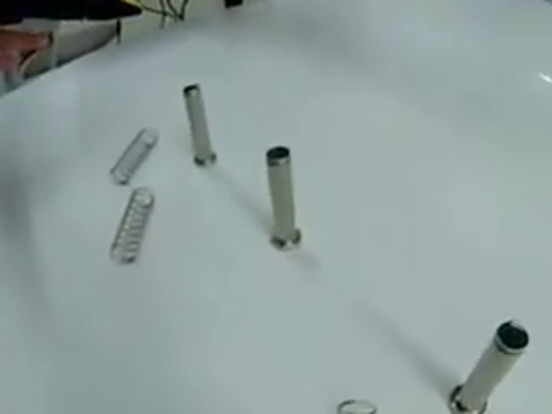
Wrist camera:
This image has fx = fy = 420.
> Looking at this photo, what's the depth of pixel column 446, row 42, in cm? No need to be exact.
approximately 49 cm
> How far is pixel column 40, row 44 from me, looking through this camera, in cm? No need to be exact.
approximately 29 cm
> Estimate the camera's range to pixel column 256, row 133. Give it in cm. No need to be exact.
approximately 32 cm
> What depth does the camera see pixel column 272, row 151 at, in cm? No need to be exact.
approximately 20 cm
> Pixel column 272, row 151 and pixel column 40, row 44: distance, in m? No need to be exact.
approximately 0.24 m
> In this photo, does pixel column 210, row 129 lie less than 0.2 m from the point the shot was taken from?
no
